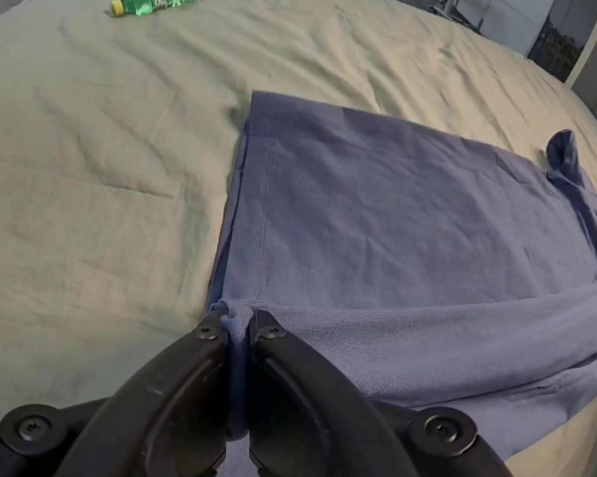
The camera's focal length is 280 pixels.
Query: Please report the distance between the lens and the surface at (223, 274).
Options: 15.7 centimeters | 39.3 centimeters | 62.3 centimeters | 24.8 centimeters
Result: 15.7 centimeters
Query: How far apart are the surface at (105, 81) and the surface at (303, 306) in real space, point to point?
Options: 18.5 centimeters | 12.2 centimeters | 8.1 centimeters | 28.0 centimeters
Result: 28.0 centimeters
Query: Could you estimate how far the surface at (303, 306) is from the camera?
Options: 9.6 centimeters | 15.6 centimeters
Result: 15.6 centimeters
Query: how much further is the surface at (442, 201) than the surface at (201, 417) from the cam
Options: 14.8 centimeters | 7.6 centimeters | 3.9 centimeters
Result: 14.8 centimeters
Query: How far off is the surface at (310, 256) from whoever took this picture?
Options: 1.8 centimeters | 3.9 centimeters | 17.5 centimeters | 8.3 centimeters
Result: 17.5 centimeters
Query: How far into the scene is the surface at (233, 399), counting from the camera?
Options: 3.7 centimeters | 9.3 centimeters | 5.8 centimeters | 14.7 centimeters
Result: 9.3 centimeters
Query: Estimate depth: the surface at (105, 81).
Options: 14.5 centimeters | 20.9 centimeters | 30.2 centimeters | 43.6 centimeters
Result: 20.9 centimeters
